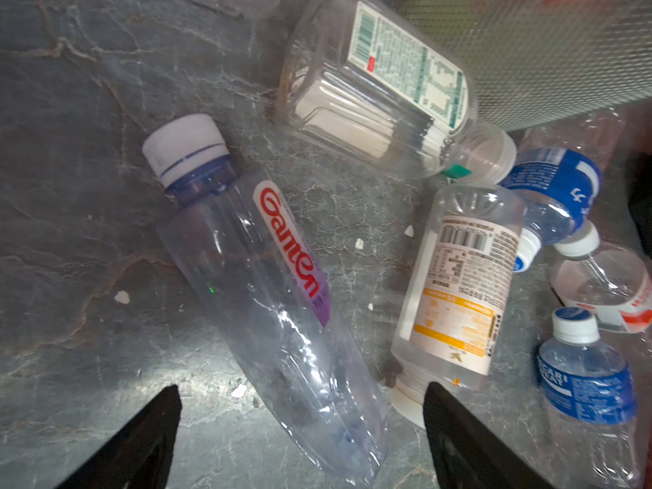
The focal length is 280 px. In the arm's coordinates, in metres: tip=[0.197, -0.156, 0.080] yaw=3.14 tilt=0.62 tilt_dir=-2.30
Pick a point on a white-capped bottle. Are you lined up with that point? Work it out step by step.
White-capped bottle: pixel (447, 331)
Where the gripper would land if lowered straight down: (272, 368)
Error right in the picture ≈ 0.110 m
Error up in the picture ≈ 0.000 m
Picture right, in the arm's axes = (cos(yaw), sin(yaw)) = (cos(3.14), sin(3.14)) = (-1.000, 0.002)
Picture up, in the arm's axes = (-sin(yaw), cos(yaw)) = (-0.002, -1.000)
Move = error right · picture right + error up · picture up = 0.110 · (-1.000, 0.002) + 0.000 · (-0.002, -1.000) = (-0.110, 0.000) m
New position = tip + move = (0.197, -0.156) + (-0.110, 0.000) = (0.087, -0.156) m
Distance to move = √((-0.110)² + 0.000²) = 0.110 m
Lined up (within 0.02 m)? 0.110 ≥ 0.02, so no
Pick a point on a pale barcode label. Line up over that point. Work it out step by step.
Pale barcode label: pixel (452, 235)
Where the gripper would land if lowered straight down: (272, 368)
Error right in the picture ≈ 0.126 m
Error up in the picture ≈ 0.054 m
Picture right, in the arm's axes = (cos(yaw), sin(yaw)) = (cos(3.14), sin(3.14)) = (-1.000, 0.002)
Picture up, in the arm's axes = (-sin(yaw), cos(yaw)) = (-0.002, -1.000)
Move = error right · picture right + error up · picture up = 0.126 · (-1.000, 0.002) + 0.054 · (-0.002, -1.000) = (-0.126, -0.054) m
New position = tip + move = (0.197, -0.156) + (-0.126, -0.054) = (0.071, -0.210) m
Distance to move = √((-0.126)² + (-0.054)²) = 0.137 m
Lined up already (within 0.02 m)? 0.137 ≥ 0.02, so no
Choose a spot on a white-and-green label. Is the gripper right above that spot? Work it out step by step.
White-and-green label: pixel (390, 55)
Where the gripper would land if lowered straight down: (272, 368)
Error right in the picture ≈ 0.053 m
Error up in the picture ≈ 0.130 m
Picture right, in the arm's axes = (cos(yaw), sin(yaw)) = (cos(3.14), sin(3.14)) = (-1.000, 0.002)
Picture up, in the arm's axes = (-sin(yaw), cos(yaw)) = (-0.002, -1.000)
Move = error right · picture right + error up · picture up = 0.053 · (-1.000, 0.002) + 0.130 · (-0.002, -1.000) = (-0.053, -0.130) m
New position = tip + move = (0.197, -0.156) + (-0.053, -0.130) = (0.144, -0.286) m
Distance to move = √((-0.053)² + (-0.130)²) = 0.140 m
Lined up (within 0.02 m)? 0.140 ≥ 0.02, so no
